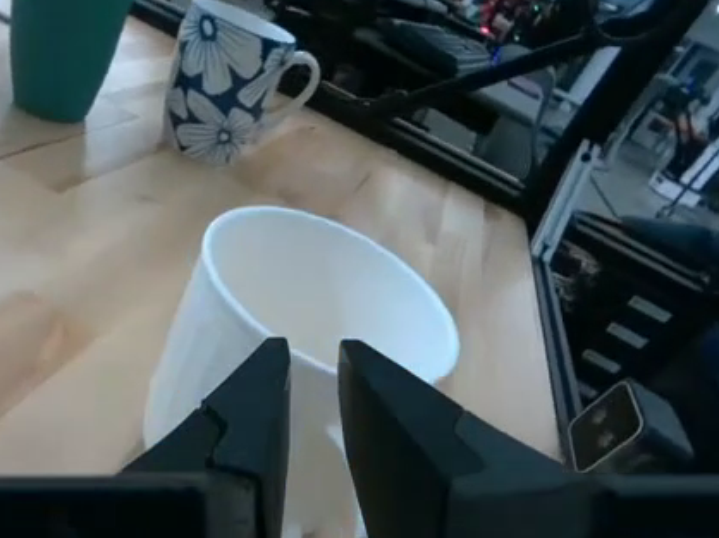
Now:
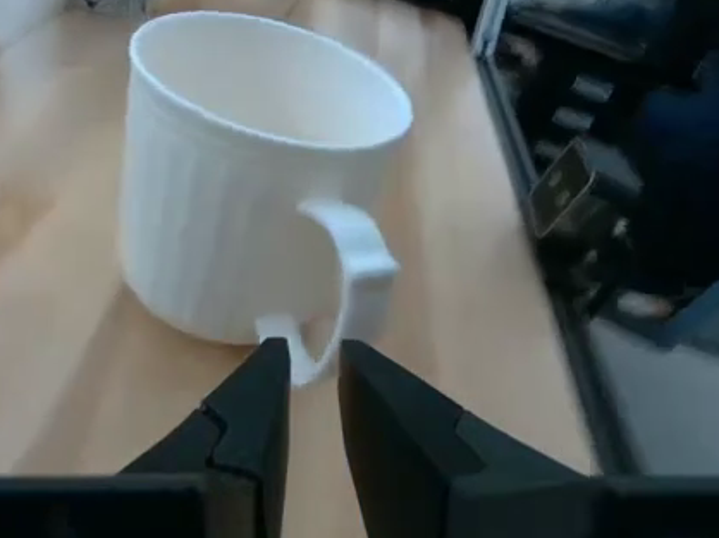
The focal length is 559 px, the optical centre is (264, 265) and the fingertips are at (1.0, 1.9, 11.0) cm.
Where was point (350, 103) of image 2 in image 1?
[397, 320]
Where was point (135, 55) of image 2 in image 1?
[205, 249]
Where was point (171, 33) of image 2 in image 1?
[242, 228]
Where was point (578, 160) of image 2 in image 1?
[628, 402]
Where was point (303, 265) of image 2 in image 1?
[319, 481]
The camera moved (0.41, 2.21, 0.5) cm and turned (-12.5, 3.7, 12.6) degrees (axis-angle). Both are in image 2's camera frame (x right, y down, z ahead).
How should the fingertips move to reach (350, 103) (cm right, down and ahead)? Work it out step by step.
Same point in image 1: (397, 320)
Lens distortion: small
Corrected for the turn = (397, 320) rotated by (12.5, -3.7, -12.6) degrees = (356, 172)
Parallax in y = 172 − 103 = 69 px
Pixels from centre = 172 − 265 = -93 px
Depth = (focal length × move down − pixels from centre × move ahead) / parallax = (559 × 2.21 − (-93) × 0.5) / 69 = (1235.39 − (-46.5)) / 69 = 1281.89 / 69 = 18.6 cm
Right of the camera = (x − centre x) × depth / focal length = (350 − 264) × 18.6 / 559 = 2.9 cm
Down from the camera = (y − centre y) × depth / focal length = (103 − 265) × 18.6 / 559 = -5.4 cm
From the fingertips = (right, down, depth) − fingertips = (2.9, -5.4, 18.6) − (1.0, 1.9, 11.0) = (1.9, -7.3, 7.6) cm
Is that point where the fingertips would close? no
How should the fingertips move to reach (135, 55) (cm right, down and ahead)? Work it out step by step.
Same point in image 1: (205, 249)
Lens distortion: small
Corrected for the turn = (205, 249) rotated by (12.5, -3.7, -12.6) degrees = (150, 143)
Parallax in y = 143 − 55 = 88 px
Pixels from centre = 143 − 265 = -122 px
Depth = (focal length × move down − pixels from centre × move ahead) / parallax = (559 × 2.21 − (-122) × 0.5) / 88 = (1235.39 − (-61)) / 88 = 1296.39 / 88 = 14.7 cm
Right of the camera = (x − centre x) × depth / focal length = (135 − 264) × 14.7 / 559 = -3.4 cm
Down from the camera = (y − centre y) × depth / focal length = (55 − 265) × 14.7 / 559 = -5.5 cm
From the fingertips = (right, down, depth) − fingertips = (-3.4, -5.5, 14.7) − (1.0, 1.9, 11.0) = (-4.4, -7.4, 3.7) cm
Is that point where the fingertips would close? no
